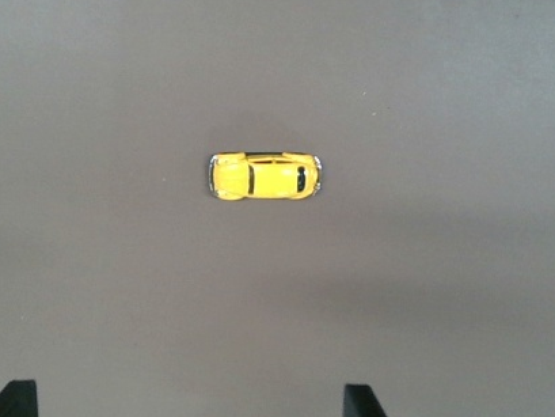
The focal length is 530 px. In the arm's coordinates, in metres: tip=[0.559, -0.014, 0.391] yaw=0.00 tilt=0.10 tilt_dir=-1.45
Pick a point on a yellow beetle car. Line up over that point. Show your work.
Yellow beetle car: at (282, 175)
Spot straight below the gripper: (210, 182)
Gap right in the picture ≈ 0.070 m
Gap up in the picture ≈ 0.010 m
Picture right, in the arm's axes = (cos(yaw), sin(yaw)) = (cos(0.00), sin(0.00)) = (1.000, 0.000)
Picture up, in the arm's axes = (-sin(yaw), cos(yaw)) = (0.000, 1.000)
Move = gap right · picture right + gap up · picture up = 0.070 · (1.000, 0.000) + 0.010 · (0.000, 1.000) = (0.070, 0.010) m
Goal = tip + move = (0.559, -0.014) + (0.070, 0.010) = (0.629, -0.004) m
Length of the move = √(0.070² + 0.010²) = 0.071 m
Lined up to begin with (within 0.02 m)? 0.071 ≥ 0.02, so no
